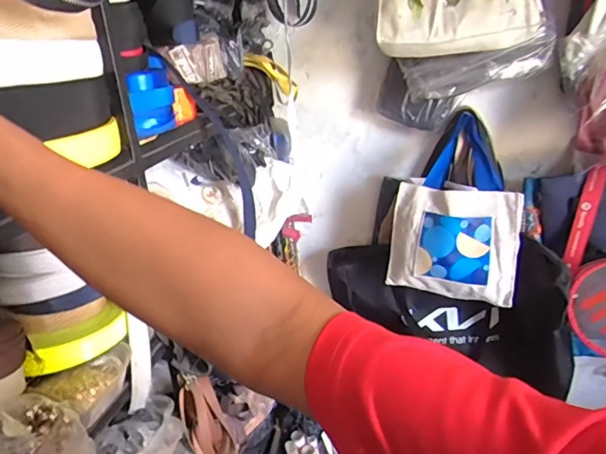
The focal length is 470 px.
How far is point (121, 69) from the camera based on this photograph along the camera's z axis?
570 mm

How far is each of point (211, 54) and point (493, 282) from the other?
74.4 cm

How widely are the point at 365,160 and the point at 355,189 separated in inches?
3.27

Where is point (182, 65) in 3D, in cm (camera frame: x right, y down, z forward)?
(-20.2, -27.0, 78.5)

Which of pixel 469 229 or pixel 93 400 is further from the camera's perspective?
pixel 469 229

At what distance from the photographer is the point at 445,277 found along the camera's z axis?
1.037m

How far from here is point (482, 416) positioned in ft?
0.660

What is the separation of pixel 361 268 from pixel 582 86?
0.623 m

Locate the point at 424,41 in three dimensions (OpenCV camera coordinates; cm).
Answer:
(22.3, -34.2, 85.3)

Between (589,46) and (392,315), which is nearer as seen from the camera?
(589,46)

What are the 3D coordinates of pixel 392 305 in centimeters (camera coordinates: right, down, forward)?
(23.4, 20.5, 121.7)

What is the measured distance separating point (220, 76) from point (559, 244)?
2.872 ft

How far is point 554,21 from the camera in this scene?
34.70 inches

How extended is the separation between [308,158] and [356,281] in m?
0.340

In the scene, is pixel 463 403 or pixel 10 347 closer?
pixel 463 403

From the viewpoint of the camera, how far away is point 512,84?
1006 millimetres

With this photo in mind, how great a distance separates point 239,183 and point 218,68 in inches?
9.31

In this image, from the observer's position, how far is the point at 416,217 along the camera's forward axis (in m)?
1.044

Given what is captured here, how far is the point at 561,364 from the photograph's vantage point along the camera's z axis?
3.504 feet

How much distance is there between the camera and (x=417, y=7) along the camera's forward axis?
831mm

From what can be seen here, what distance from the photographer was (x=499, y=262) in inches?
39.89

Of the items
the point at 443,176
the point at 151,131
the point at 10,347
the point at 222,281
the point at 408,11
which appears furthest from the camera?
the point at 443,176

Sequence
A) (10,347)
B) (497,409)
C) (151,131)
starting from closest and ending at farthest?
(497,409) < (10,347) < (151,131)
